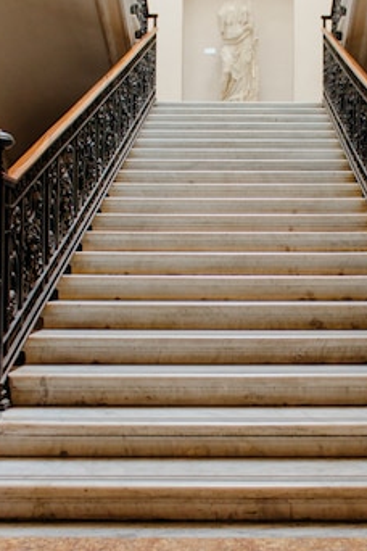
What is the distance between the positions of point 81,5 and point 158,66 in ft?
11.6

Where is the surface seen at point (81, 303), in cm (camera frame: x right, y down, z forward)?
(-49, 13, 314)

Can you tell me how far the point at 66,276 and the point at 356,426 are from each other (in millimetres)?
1766

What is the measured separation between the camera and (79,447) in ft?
7.47

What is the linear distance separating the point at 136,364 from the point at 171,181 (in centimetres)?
203

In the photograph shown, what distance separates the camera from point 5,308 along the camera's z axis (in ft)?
8.78

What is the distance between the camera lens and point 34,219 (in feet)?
10.0

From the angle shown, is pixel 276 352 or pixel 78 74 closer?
pixel 276 352

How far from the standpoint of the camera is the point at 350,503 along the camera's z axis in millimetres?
1943

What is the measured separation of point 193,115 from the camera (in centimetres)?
601

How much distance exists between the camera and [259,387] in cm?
254

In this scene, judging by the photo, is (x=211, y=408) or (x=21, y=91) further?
(x=21, y=91)

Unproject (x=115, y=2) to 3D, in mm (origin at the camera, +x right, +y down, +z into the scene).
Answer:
(-583, -2346, 5500)

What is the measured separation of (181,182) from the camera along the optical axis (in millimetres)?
4526

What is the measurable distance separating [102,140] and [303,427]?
9.18ft

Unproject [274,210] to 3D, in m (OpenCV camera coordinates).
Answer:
(0.59, -0.42, 4.06)

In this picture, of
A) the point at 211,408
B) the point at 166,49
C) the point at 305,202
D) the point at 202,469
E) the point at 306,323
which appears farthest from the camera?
the point at 166,49

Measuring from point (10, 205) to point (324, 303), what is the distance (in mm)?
1505

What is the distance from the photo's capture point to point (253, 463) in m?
2.17

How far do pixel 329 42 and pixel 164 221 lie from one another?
10.4 feet

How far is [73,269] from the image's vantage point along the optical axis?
11.6 feet

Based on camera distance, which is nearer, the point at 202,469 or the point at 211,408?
the point at 202,469

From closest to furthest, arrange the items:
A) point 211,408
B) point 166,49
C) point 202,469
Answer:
point 202,469
point 211,408
point 166,49
